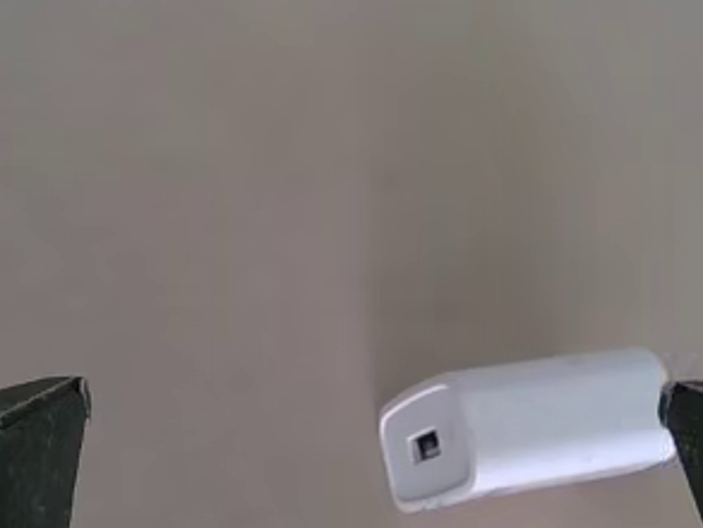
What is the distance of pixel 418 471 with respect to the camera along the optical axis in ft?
0.613

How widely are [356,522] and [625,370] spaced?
0.201 ft

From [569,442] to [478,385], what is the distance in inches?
0.78

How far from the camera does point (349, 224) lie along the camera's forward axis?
22.0 cm

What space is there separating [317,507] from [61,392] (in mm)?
104

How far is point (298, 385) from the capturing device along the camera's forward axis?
200mm

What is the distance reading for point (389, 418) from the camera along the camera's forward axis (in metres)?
0.197

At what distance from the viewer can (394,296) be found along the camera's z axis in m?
0.217

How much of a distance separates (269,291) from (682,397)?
117mm

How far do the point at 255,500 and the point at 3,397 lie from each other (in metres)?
0.102

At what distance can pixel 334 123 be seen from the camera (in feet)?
0.753

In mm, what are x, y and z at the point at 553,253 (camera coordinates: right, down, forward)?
(50, -2, 238)

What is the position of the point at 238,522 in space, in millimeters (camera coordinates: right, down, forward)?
(-22, 50, 182)

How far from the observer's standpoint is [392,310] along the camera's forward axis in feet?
0.708

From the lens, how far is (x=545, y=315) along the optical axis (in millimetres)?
230

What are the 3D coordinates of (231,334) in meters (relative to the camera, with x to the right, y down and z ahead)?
(-0.025, 0.015, 0.199)

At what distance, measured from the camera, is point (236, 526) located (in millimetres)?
181
